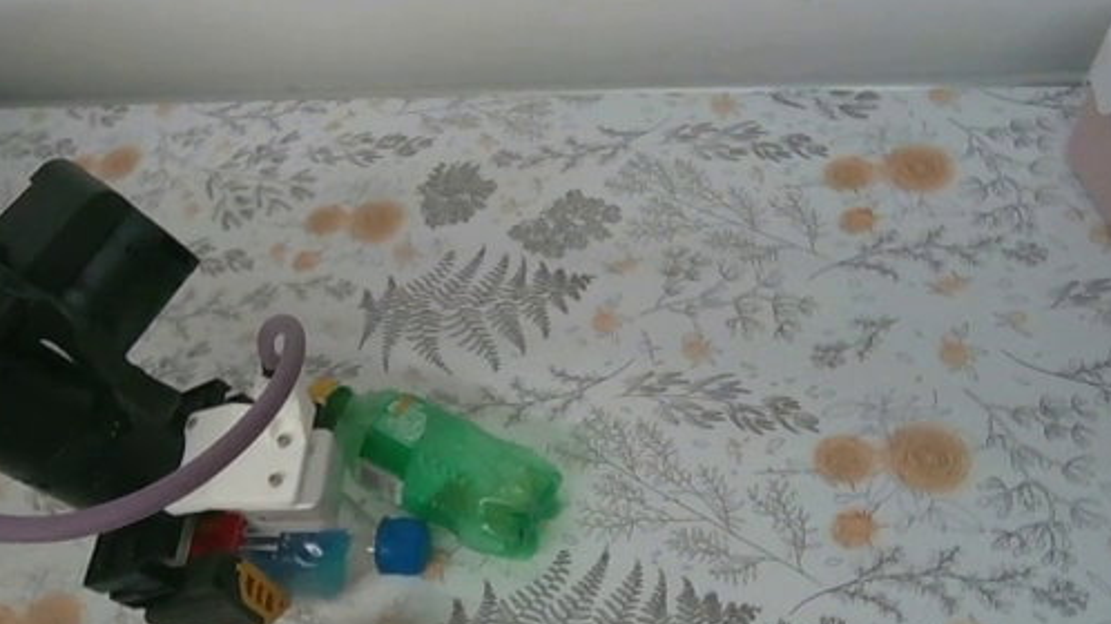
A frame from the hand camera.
Tell me how wide the blue cap at pixel (402, 549) is.

3.1 cm.

